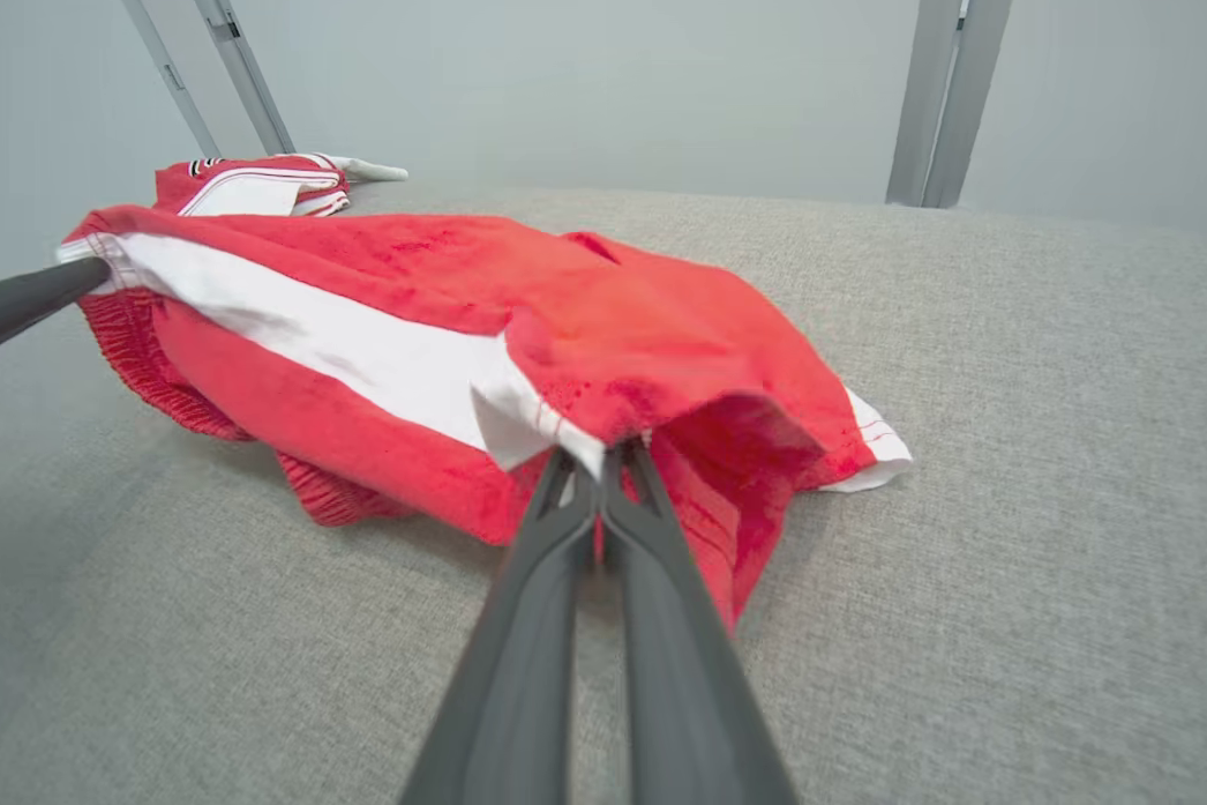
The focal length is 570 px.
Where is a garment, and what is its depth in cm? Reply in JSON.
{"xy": [486, 310], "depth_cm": 18.4}
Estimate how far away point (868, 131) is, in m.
0.595
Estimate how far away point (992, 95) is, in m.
0.534
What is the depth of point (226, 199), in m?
0.461
